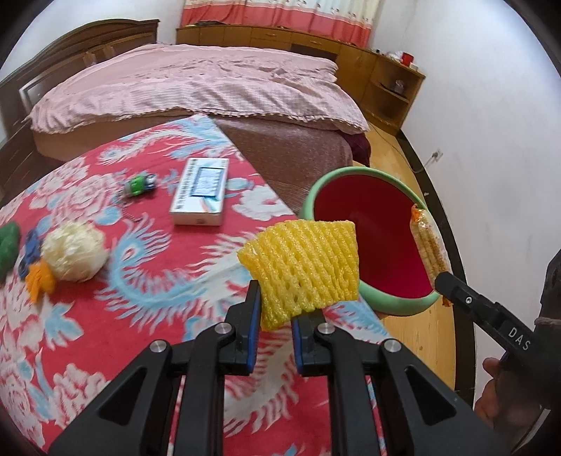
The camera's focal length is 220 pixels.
[request] Out of the pink bed @ (196, 80) and the red flowered tablecloth @ (105, 315), which one is the farther away?
[reply] The pink bed
[request] Which is more close to camera, the spot at pixel (178, 198) or the spot at pixel (261, 169)?
[reply] The spot at pixel (178, 198)
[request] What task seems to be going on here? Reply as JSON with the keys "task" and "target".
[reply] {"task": "clearing items off the table", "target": "round bin"}
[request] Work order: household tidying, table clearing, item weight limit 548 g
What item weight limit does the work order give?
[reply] The work order gives an item weight limit of 548 g.
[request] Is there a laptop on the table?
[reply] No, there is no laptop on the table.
[request] Tell me the distance from the viewpoint to the small green toy @ (139, 183).
[reply] 20.1 centimetres
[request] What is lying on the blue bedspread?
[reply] The bedspread is pink, not blue.
